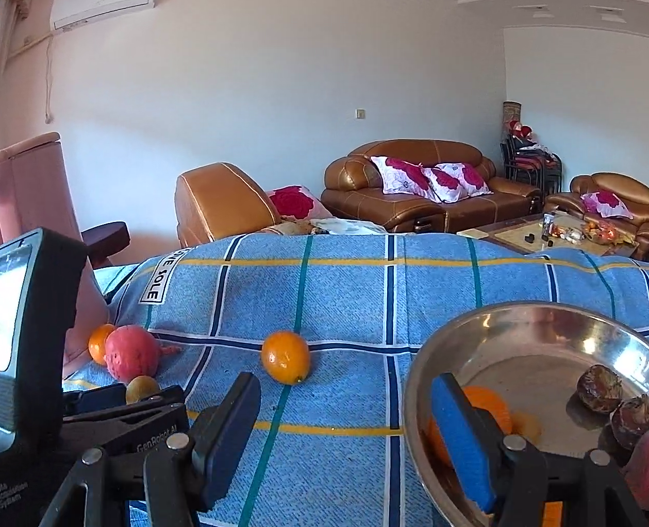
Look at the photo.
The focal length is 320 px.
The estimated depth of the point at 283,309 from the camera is 273 millimeters.
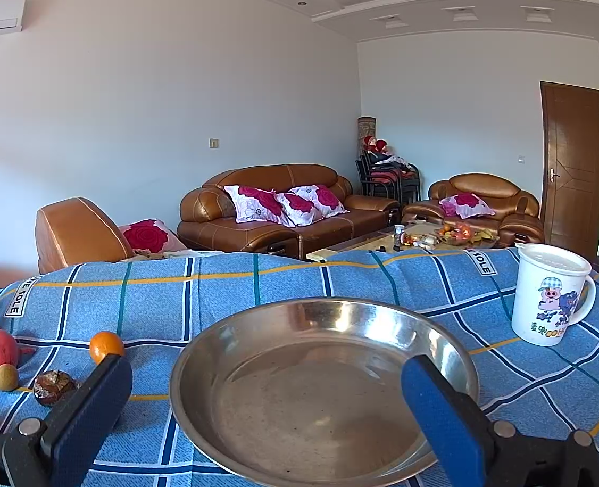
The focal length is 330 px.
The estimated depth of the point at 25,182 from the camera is 1655 millimeters.
